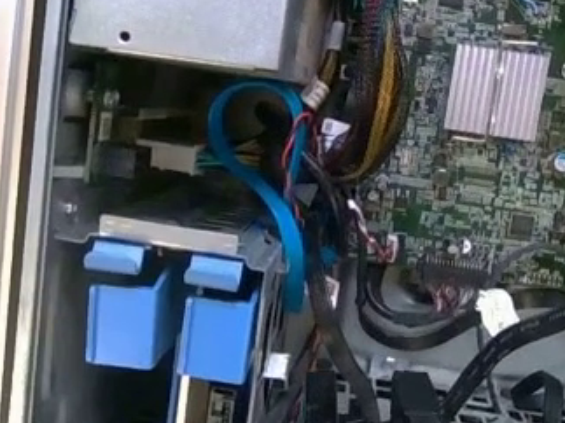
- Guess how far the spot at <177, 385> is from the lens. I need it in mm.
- 232mm
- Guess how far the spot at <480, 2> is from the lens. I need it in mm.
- 319mm
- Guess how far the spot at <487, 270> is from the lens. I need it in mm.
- 338mm
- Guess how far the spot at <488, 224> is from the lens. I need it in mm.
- 336mm
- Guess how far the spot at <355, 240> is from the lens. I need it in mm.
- 342mm
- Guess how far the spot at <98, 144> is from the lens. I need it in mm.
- 229mm
